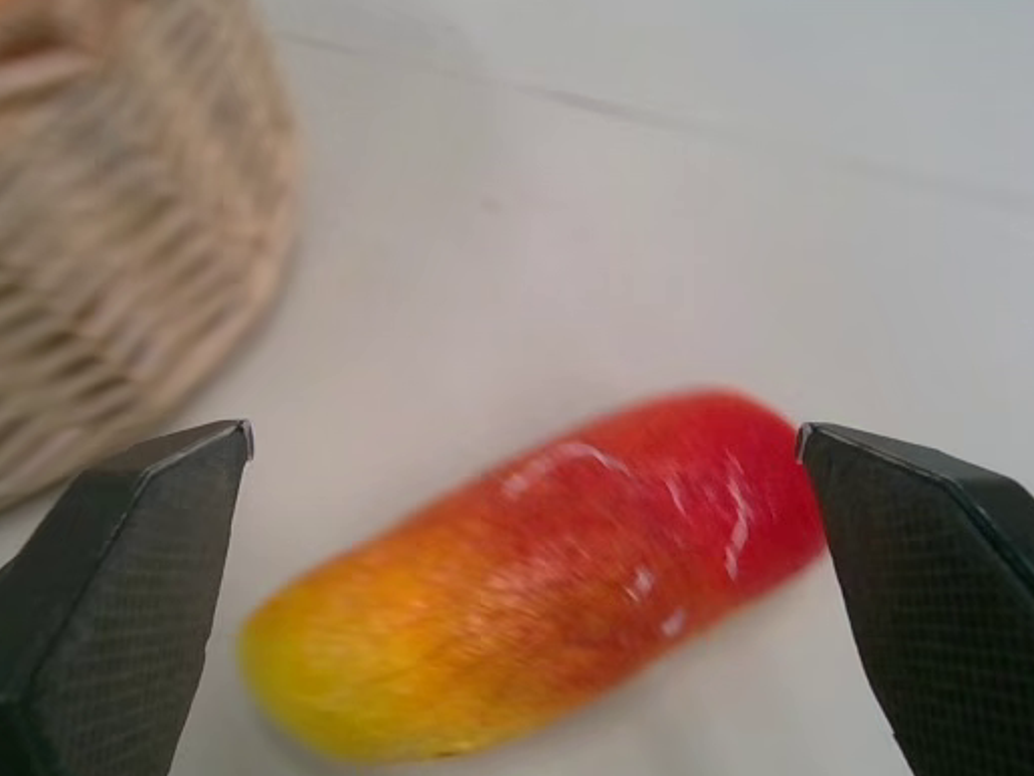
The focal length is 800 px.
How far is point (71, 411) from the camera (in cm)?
17.2
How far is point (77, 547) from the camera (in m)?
0.065
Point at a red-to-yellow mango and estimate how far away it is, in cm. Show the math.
Location: (544, 573)
Opposite edges: (478, 479), (597, 693)
Apparent span = √((597 - 478)² + (693 - 479)²) = 245 px
Actual span ≈ 4.5 cm
Depth = focal length · actual span / apparent span = 800 · 4.5 / 245 = 14.7 cm
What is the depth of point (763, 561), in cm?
14.9
